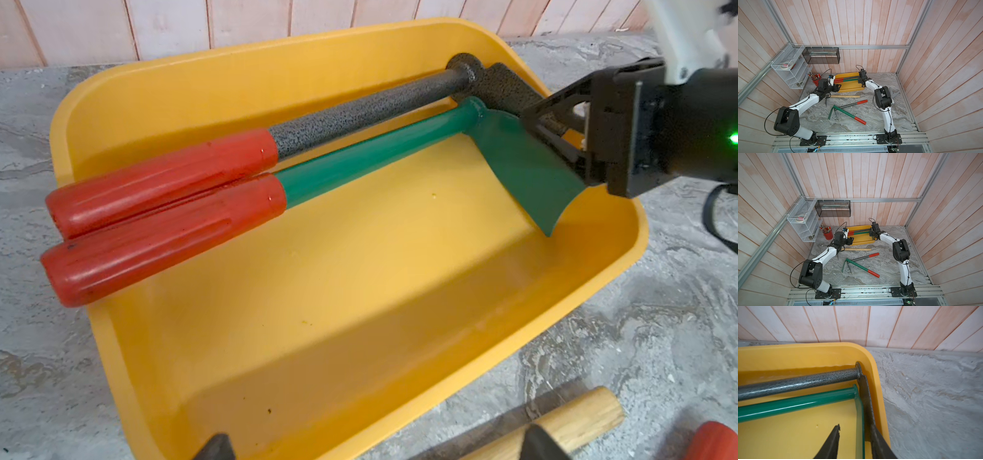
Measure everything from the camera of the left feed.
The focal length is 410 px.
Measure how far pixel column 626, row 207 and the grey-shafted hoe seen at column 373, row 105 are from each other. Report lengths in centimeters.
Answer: ~20.1 cm
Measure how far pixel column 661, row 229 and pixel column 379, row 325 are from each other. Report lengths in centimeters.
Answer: ~31.1 cm
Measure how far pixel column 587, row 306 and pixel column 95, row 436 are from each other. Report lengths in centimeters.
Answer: ~34.4 cm
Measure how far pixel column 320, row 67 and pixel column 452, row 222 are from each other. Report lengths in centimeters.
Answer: ~15.6 cm
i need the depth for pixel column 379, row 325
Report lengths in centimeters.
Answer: ~28.5 cm
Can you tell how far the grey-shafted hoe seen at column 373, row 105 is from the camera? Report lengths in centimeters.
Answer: ~30.0 cm
